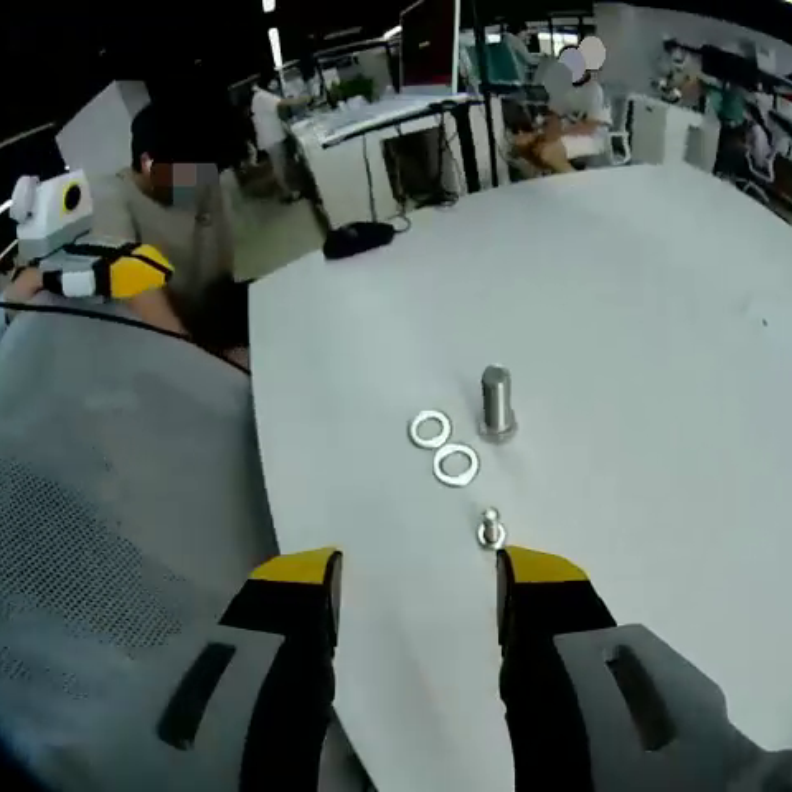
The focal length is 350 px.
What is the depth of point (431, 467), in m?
0.27
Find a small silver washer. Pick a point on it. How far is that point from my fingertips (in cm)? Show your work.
Where the fingertips would meet: pixel (434, 539), depth ≈ 12.8 cm
Small silver washer: pixel (462, 479), depth ≈ 25.7 cm
Ahead = object depth - fingertip depth = 25.7 - 12.8 = 12.9 cm
Right of the fingertips ≈ 3.2 cm
Down from the fingertips ≈ 0.7 cm
Total distance = sqrt(ahead^2 + right^2 + down^2) = sqrt(12.9^2 + 3.2^2 + 0.7^2) = 13.3 cm
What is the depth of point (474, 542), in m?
0.23
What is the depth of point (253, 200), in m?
3.24
